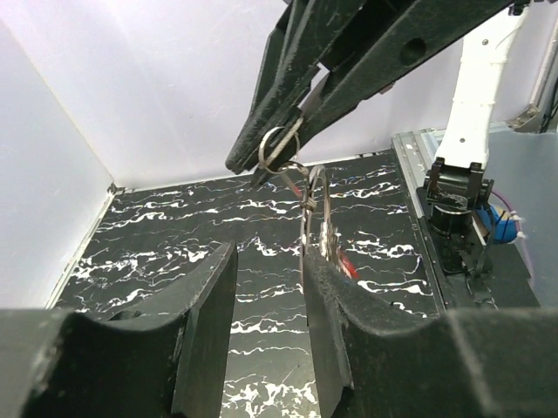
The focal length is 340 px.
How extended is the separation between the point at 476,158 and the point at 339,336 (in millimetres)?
468

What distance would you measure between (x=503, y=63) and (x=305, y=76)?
0.400 m

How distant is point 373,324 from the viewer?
6.6cm

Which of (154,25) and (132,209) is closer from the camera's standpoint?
(154,25)

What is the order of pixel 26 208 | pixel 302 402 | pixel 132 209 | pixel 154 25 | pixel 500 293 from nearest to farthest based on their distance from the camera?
pixel 302 402 → pixel 500 293 → pixel 154 25 → pixel 26 208 → pixel 132 209

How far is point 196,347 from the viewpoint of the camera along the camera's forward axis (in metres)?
0.077

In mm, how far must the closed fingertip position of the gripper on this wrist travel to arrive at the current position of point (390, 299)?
428

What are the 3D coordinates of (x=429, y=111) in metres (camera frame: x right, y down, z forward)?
(0.347, -0.220, 0.751)

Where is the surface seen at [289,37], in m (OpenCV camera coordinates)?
(0.007, -0.072, 0.142)

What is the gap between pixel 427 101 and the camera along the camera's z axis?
0.734 m

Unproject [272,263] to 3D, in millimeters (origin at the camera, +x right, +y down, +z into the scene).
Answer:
(0, 95, 622)

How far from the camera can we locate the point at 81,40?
2.221 ft

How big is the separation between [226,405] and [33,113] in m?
0.704

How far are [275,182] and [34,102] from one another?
55.1 cm

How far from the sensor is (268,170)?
0.138m

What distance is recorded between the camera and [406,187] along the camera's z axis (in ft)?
2.216

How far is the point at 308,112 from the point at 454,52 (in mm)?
682

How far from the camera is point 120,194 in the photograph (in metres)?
0.901

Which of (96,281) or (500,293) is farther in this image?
(96,281)

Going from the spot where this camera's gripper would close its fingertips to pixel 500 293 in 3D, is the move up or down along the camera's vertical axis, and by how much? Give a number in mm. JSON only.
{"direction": "down", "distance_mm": 99}

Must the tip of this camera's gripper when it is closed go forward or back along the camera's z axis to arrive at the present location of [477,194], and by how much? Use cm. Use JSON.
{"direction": "forward", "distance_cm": 31.7}

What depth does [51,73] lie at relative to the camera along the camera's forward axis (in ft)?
2.414

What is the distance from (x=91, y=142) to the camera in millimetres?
862

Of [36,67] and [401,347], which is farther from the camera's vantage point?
[36,67]

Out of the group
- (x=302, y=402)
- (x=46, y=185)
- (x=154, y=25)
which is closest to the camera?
(x=302, y=402)

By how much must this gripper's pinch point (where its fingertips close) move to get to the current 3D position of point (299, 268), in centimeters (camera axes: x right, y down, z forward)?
(4.9, 8.2, 45.0)

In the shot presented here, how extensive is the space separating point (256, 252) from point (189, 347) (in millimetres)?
580
